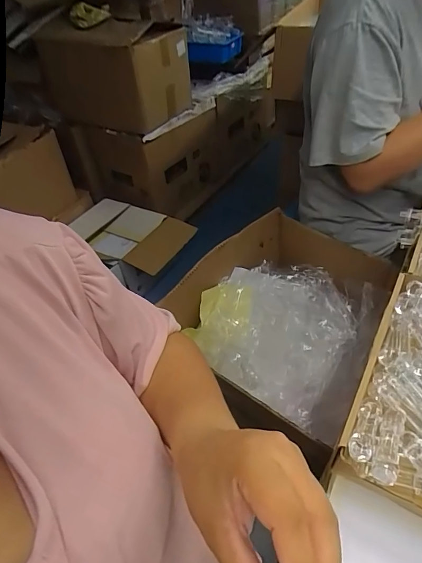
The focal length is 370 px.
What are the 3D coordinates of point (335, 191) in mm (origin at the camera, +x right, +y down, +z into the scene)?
(278, -201, 833)

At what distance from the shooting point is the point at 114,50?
1.344 metres

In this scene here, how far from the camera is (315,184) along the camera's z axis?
0.865m

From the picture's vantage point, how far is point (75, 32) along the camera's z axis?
1.440 meters

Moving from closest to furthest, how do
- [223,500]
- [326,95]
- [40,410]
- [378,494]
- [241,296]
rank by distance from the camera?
1. [223,500]
2. [40,410]
3. [378,494]
4. [326,95]
5. [241,296]

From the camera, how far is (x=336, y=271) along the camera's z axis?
0.829m

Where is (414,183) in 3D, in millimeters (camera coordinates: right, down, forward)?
(416, -200, 764)

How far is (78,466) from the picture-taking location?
0.801ft

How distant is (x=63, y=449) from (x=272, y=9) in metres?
2.622

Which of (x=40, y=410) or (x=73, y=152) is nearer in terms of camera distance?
(x=40, y=410)

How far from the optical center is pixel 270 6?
85.90 inches

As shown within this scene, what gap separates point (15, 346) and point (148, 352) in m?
0.147

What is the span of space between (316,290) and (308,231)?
140 millimetres

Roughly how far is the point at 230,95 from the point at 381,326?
1.810 metres

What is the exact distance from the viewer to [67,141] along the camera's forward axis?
1713mm

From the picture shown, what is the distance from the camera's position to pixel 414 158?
0.641m

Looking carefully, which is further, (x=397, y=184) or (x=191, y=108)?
(x=191, y=108)

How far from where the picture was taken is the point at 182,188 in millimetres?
1893

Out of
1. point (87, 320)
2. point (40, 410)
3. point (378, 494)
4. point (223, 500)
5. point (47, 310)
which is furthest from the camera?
point (378, 494)

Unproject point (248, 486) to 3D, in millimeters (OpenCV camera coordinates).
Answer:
(19, 107, 195)

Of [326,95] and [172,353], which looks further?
[326,95]

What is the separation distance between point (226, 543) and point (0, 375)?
0.535ft

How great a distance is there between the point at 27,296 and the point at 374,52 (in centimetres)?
65.1
